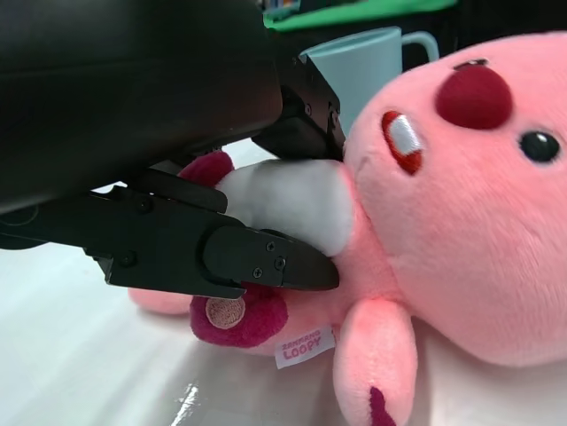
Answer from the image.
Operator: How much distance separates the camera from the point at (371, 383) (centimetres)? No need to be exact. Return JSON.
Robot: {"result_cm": 10}
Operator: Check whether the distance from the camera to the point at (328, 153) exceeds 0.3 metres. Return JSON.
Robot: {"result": false}
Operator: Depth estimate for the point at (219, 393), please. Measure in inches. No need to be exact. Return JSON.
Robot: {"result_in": 6}
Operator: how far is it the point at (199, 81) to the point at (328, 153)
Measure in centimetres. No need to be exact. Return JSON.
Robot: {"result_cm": 7}
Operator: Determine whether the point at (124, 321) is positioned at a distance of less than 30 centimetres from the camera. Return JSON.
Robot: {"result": true}
